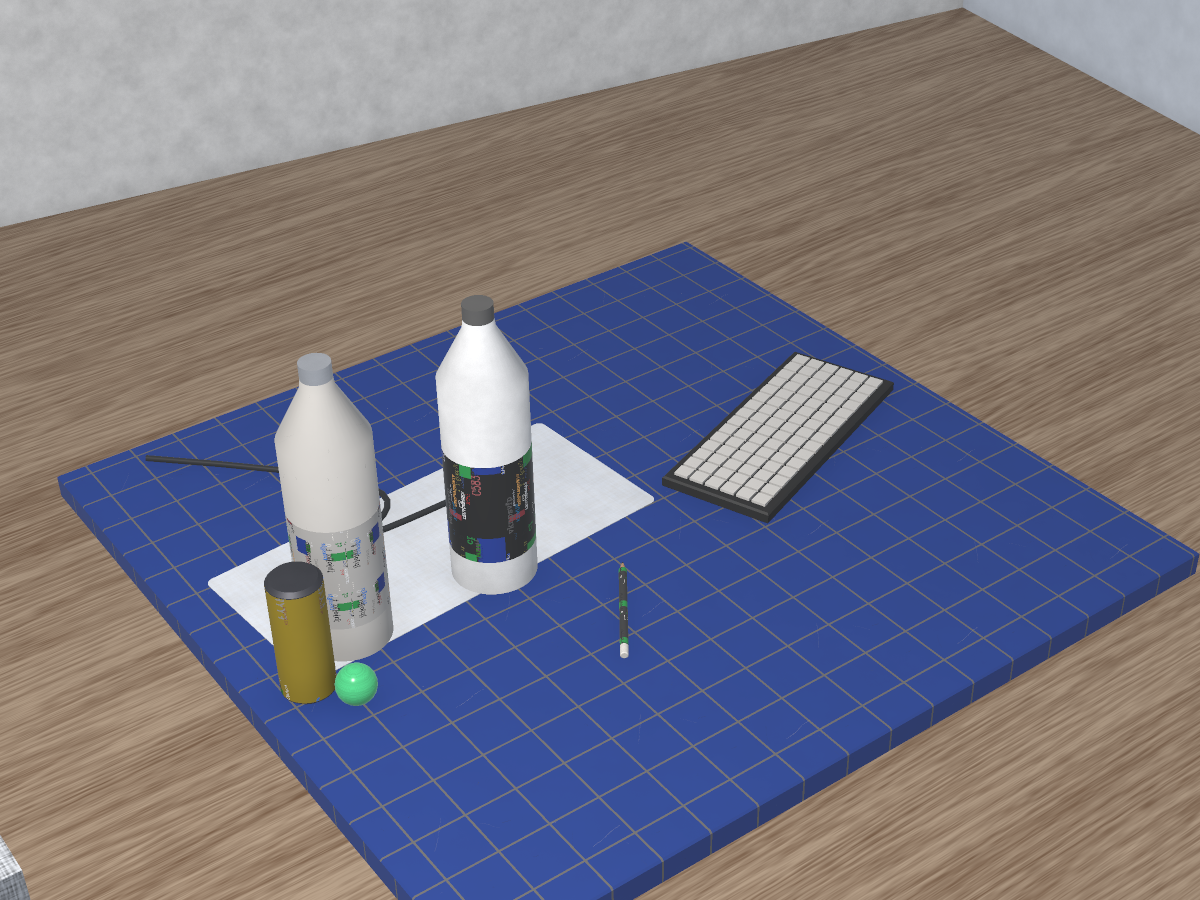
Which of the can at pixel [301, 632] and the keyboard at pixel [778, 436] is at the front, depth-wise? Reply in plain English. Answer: Weighing the can at pixel [301, 632] against the keyboard at pixel [778, 436] for camera distance, the nearer is the can.
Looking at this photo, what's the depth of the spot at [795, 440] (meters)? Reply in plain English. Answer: In camera coordinates, the spot at [795, 440] has a depth of 2.02 metres.
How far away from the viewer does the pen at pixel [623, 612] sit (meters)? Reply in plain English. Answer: The camera is separated from the pen at pixel [623, 612] by 1.80 metres.
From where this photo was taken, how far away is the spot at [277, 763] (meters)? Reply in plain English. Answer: By my estimate, the spot at [277, 763] is 2.62 metres from the camera.
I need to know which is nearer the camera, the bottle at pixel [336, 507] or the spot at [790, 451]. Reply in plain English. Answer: The nearer to the camera, of the bottle at pixel [336, 507] and the spot at [790, 451], is the bottle at pixel [336, 507].
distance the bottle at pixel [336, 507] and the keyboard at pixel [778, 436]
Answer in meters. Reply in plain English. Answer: The segment joining the bottle at pixel [336, 507] and the keyboard at pixel [778, 436] has a length of 0.58 metres.
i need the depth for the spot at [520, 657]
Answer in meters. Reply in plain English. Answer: The depth of the spot at [520, 657] is 1.76 metres.
